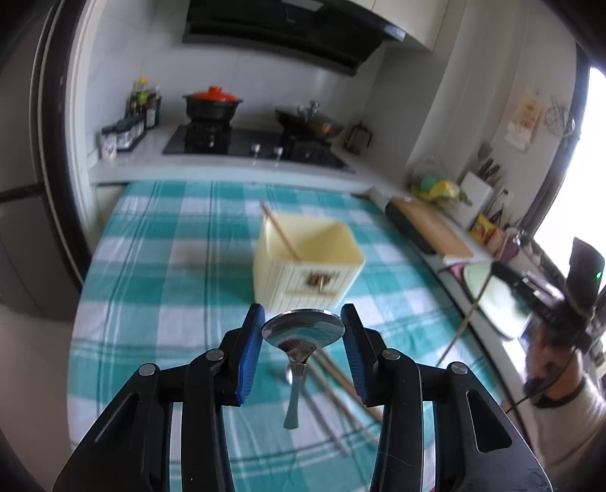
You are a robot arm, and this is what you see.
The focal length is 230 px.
Distance from the spoon at pixel <300, 334> to the table at pixel <151, 265>?
A) 16.0 inches B) 8.8 inches
A) 16.0 inches
what is distance of the holder at pixel <309, 273> to the camera
A) 13.5 inches B) 29.0 inches
A) 13.5 inches
Camera distance of the table at pixel <151, 265>?
A) 15.4 inches B) 23.3 inches
A) 15.4 inches
What's the camera depth reading for pixel <319, 341>?
A) 9.5 inches B) 4.3 inches
B) 4.3 inches
Give me the difference in range between pixel <183, 78> and the tablecloth at pixel <159, 287>, the first being farther.
A) 30.3 inches B) 17.1 inches C) 53.5 inches D) 9.7 inches
B) 17.1 inches
